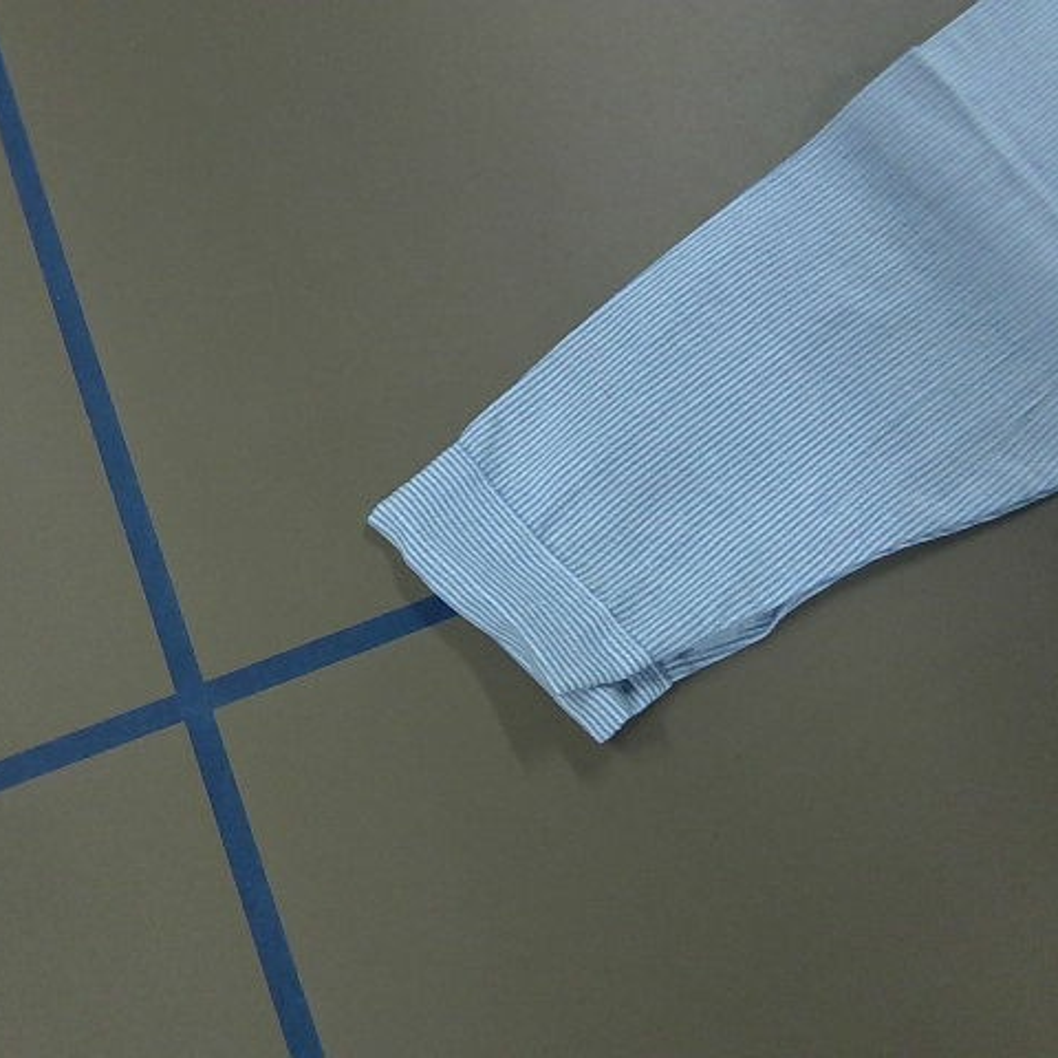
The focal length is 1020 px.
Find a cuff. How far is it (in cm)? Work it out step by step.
Location: (455, 530)
Edges: (410, 479), (627, 720)
Span in the image = √((627 - 410)² + (720 - 479)²) = 324 px
True span ≈ 11.2 cm
Distance = focal length · true span / span in the image = 1020 · 11.2 / 324 = 35.3 cm
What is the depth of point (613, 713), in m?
0.345
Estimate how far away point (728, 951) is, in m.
0.331
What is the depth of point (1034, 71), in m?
0.418
